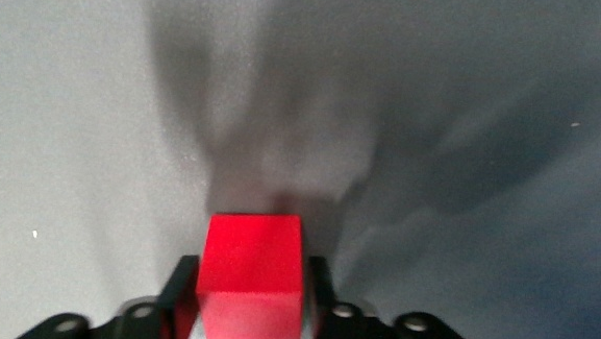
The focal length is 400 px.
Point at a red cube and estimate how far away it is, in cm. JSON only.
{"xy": [250, 275], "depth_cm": 13.5}
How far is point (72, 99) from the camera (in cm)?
13.8
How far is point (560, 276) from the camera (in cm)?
16.1
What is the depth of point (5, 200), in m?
0.173
